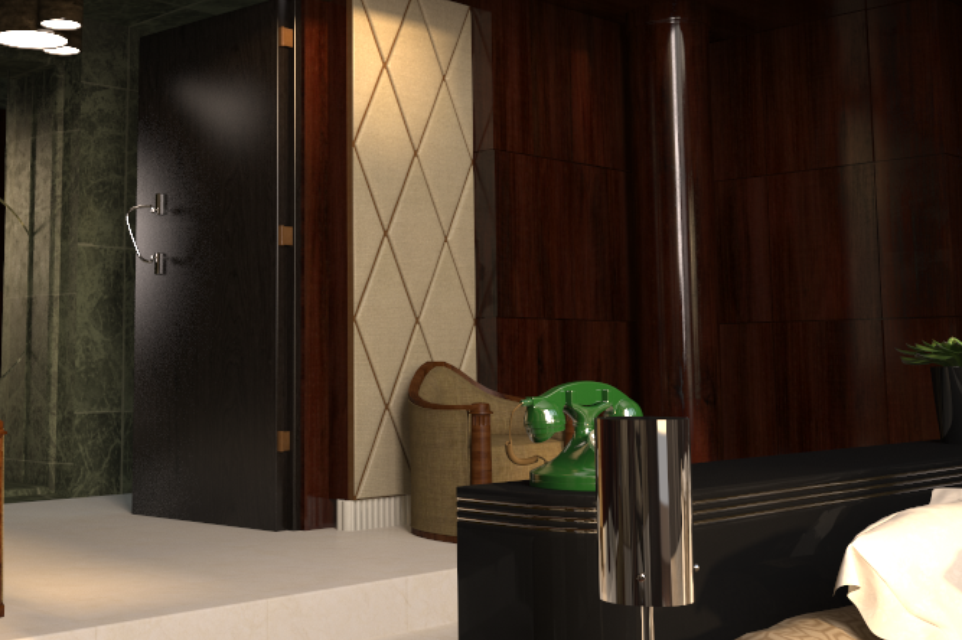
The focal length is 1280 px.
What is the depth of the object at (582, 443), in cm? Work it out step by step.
Opposite edges: (525, 417), (642, 417)
Real size ≈ 14.9 cm
Size in the image = 642 - 525 = 117 px
Distance = focal length * real size / size in the image = 1280 * 14.9 / 117 = 163.0 cm
